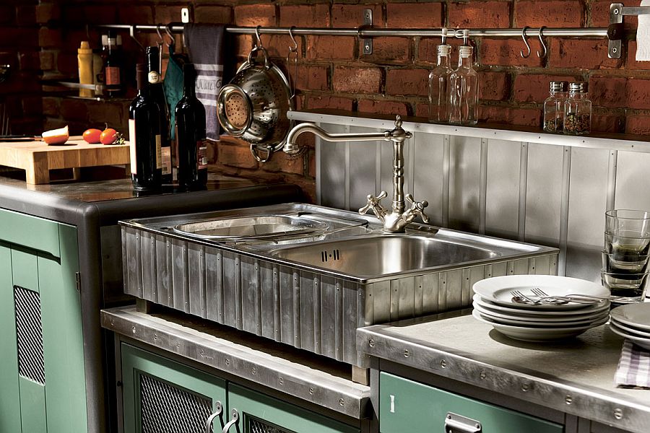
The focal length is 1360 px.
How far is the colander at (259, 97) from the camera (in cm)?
430.5
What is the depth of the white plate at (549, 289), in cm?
269.7
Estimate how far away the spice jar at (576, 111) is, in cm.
307.5
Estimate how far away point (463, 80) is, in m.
3.428
